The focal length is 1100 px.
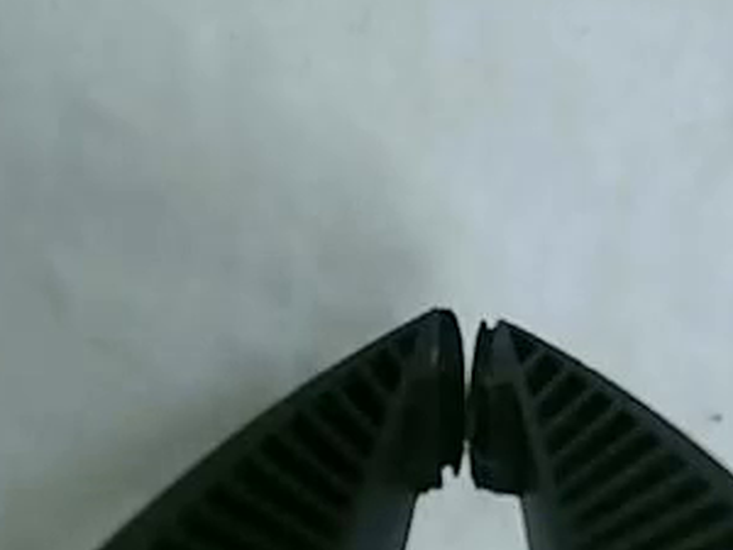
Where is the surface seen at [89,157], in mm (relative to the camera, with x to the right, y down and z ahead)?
(-35, -15, 146)

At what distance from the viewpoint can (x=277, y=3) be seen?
146mm

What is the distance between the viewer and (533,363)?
0.120 metres

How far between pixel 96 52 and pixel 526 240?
0.200 ft

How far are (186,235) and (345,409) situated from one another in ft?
0.139

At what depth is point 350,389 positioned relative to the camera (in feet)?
0.394

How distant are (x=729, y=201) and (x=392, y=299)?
0.168 feet

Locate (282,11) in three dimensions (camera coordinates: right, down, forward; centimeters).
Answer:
(-1.1, -3.5, 14.6)

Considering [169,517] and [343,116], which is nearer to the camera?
[169,517]

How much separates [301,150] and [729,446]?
0.077m

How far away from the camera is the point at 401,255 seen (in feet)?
0.497

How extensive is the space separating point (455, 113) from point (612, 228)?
2.8 centimetres

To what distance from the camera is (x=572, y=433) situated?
10.9cm

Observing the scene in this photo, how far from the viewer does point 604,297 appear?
0.155 meters

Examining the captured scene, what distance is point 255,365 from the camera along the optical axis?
0.497ft

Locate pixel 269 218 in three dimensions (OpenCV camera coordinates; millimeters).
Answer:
(-13, -7, 149)

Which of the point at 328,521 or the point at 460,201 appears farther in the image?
the point at 460,201

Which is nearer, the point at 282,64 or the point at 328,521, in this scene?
the point at 328,521

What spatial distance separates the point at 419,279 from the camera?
0.152 m

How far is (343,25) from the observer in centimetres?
14.7
